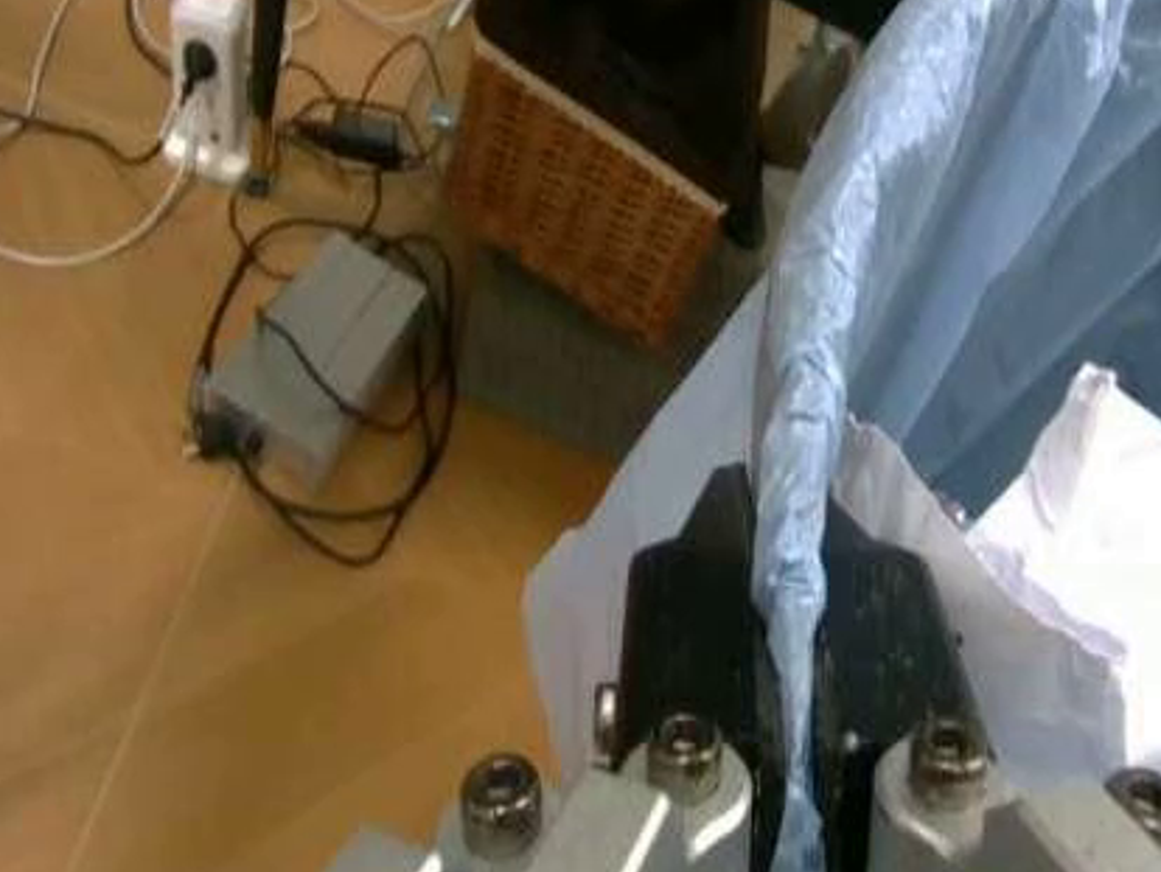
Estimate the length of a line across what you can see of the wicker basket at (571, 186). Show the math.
Physical span ≈ 17.1 cm
Edge pixels: (520, 262), (612, 128)
Apparent span = √((612 − 520)² + (262 − 128)²) = 163 px
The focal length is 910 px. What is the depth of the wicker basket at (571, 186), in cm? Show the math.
Depth = focal length × physical span ÷ apparent span = 910 × 17.1 ÷ 163 = 95.5 cm
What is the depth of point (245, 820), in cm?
77.2
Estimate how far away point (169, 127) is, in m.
1.093
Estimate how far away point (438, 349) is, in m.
1.110
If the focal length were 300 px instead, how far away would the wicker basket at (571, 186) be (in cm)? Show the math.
Depth = focal length × physical span ÷ apparent span = 300 × 17.1 ÷ 163 = 31.5 cm
